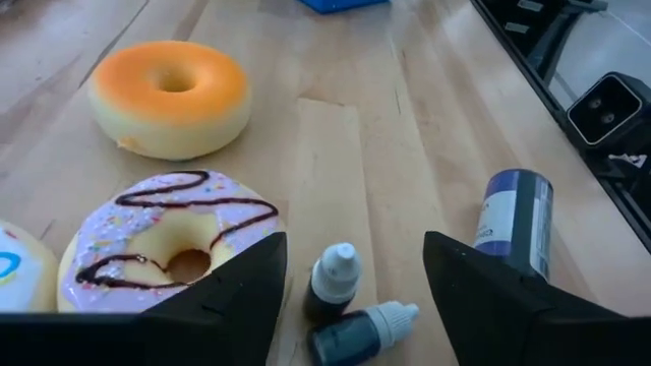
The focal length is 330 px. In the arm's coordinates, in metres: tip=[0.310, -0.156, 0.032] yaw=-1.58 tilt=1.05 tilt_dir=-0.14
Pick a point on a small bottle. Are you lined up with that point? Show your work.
Small bottle: pixel (338, 265)
Going straight down, the gripper lands at: (357, 246)
Offset right in the picture ~ -0.006 m
Offset up in the picture ~ -0.006 m
Picture right, in the arm's axes = (cos(yaw), sin(yaw)) = (cos(-1.58), sin(-1.58)) = (-0.009, -1.000)
Picture up, in the arm's axes = (-sin(yaw), cos(yaw)) = (1.000, -0.009)
Move = offset right * picture right + offset up * picture up = -0.006 * (-0.009, -1.000) + (-0.006) * (1.000, -0.009) = (-0.006, 0.006) m
Target = tip + move = (0.310, -0.156) + (-0.006, 0.006) = (0.304, -0.150) m
Length of the move = sqrt((-0.006)**2 + 0.006**2) = 0.008 m
Lined up (within 0.02 m)? 0.008 < 0.02, so yes
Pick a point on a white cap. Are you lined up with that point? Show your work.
White cap: pixel (392, 315)
Going straight down, the gripper lands at: (357, 246)
Offset right in the picture ~ 0.024 m
Offset up in the picture ~ -0.012 m
Picture right, in the arm's axes = (cos(yaw), sin(yaw)) = (cos(-1.58), sin(-1.58)) = (-0.009, -1.000)
Picture up, in the arm's axes = (-sin(yaw), cos(yaw)) = (1.000, -0.009)
Move = offset right * picture right + offset up * picture up = 0.024 * (-0.009, -1.000) + (-0.012) * (1.000, -0.009) = (-0.012, -0.024) m
Target = tip + move = (0.310, -0.156) + (-0.012, -0.024) = (0.298, -0.180) m
Length of the move = sqrt((-0.012)**2 + (-0.024)**2) = 0.027 m
Lined up (within 0.02 m)? 0.027 >= 0.02, so no
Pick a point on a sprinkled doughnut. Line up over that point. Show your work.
Sprinkled doughnut: pixel (186, 209)
Going straight down, the gripper lands at: (357, 246)
Offset right in the picture ~ -0.062 m
Offset up in the picture ~ 0.018 m
Picture right, in the arm's axes = (cos(yaw), sin(yaw)) = (cos(-1.58), sin(-1.58)) = (-0.009, -1.000)
Picture up, in the arm's axes = (-sin(yaw), cos(yaw)) = (1.000, -0.009)
Move = offset right * picture right + offset up * picture up = -0.062 * (-0.009, -1.000) + 0.018 * (1.000, -0.009) = (0.019, 0.062) m
Target = tip + move = (0.310, -0.156) + (0.019, 0.062) = (0.329, -0.094) m
Length of the move = sqrt(0.019**2 + 0.062**2) = 0.065 m
Lined up before the move (within 0.02 m)? 0.065 >= 0.02, so no
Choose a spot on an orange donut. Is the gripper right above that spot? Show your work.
Orange donut: pixel (175, 95)
Going straight down, the gripper lands at: (357, 246)
Offset right in the picture ~ -0.086 m
Offset up in the picture ~ 0.087 m
Picture right, in the arm's axes = (cos(yaw), sin(yaw)) = (cos(-1.58), sin(-1.58)) = (-0.009, -1.000)
Picture up, in the arm's axes = (-sin(yaw), cos(yaw)) = (1.000, -0.009)
Move = offset right * picture right + offset up * picture up = -0.086 * (-0.009, -1.000) + 0.087 * (1.000, -0.009) = (0.088, 0.085) m
Target = tip + move = (0.310, -0.156) + (0.088, 0.085) = (0.398, -0.071) m
Length of the move = sqrt(0.088**2 + 0.085**2) = 0.122 m
Lined up (within 0.02 m)? 0.122 >= 0.02, so no
